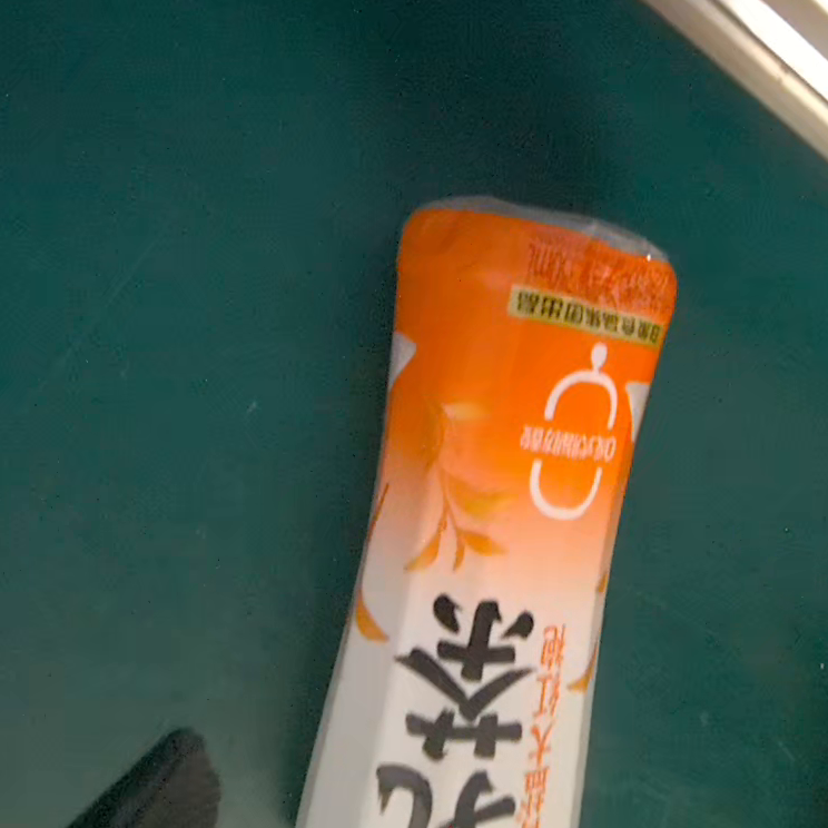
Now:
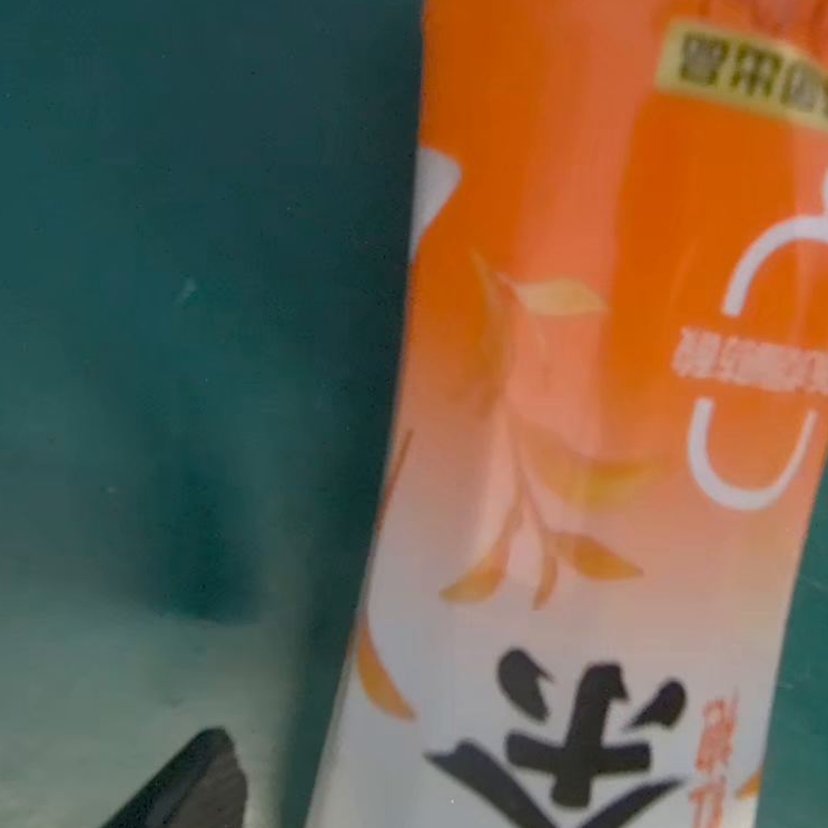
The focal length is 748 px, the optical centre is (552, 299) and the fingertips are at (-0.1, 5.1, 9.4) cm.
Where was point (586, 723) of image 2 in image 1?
[479, 633]
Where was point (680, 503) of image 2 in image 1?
[527, 515]
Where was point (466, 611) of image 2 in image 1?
[417, 575]
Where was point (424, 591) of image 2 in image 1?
[394, 566]
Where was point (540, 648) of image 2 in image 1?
[455, 593]
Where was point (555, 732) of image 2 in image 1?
[463, 639]
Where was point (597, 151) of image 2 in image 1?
[489, 337]
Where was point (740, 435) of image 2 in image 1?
[558, 479]
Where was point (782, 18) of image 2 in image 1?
[562, 284]
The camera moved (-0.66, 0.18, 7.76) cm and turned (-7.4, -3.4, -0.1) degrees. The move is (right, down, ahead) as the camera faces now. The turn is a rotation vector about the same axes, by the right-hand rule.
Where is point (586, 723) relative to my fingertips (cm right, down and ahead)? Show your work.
Same point in image 1: (479, 633)
Lens distortion: small
Corrected for the turn = (479, 633) rotated by (7.4, 3.4, 0.1) degrees = (526, 522)
Shift in y = 522 − 723 = -201 px
Pixels from centre = 522 − 299 = 223 px
Depth = (focal length × move down − pixels from centre × move ahead) / shift = (748 × 0.18 − 223 × 7.76) / (-201) = (134.64 − 1730.48) / (-201) = -1595.84 / (-201) = 7.9 cm
Right of the camera ≈ 0.4 cm
Down from the camera ≈ 4.2 cm
Offset = (right, down, depth) − fingertips = (0.4, 4.2, 7.9) − (-0.1, 5.1, 9.4) = (0.5, -0.9, -1.5) cm
Would closing now pinch that exact spot? maybe
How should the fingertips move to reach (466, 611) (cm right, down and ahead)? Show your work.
Same point in image 1: (417, 575)
Lens distortion: small, but non-square pixels can throw off triangulation
Depth by eye ≈ 8.2 cm
Right of the camera ≈ -0.9 cm
Down from the camera ≈ 3.2 cm
Offset = (right, down, depth) − fingertips = (-0.9, 3.2, 8.2) − (-0.1, 5.1, 9.4) = (-0.8, -1.9, -1.2) cm
Would closing now pinch that exact spot? no
